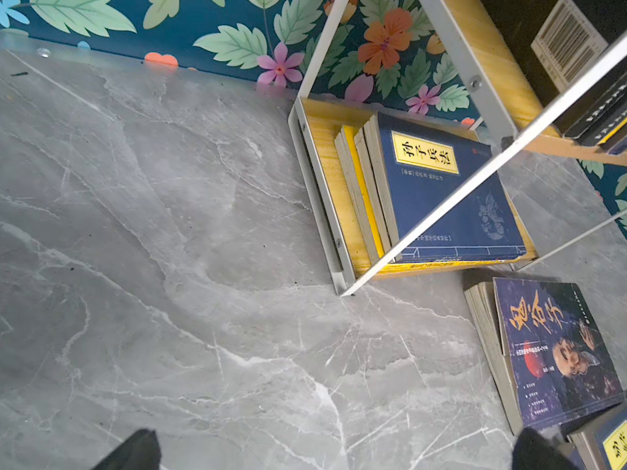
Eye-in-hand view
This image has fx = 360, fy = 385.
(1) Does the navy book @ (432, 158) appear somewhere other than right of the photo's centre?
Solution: no
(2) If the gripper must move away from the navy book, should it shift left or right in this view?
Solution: left
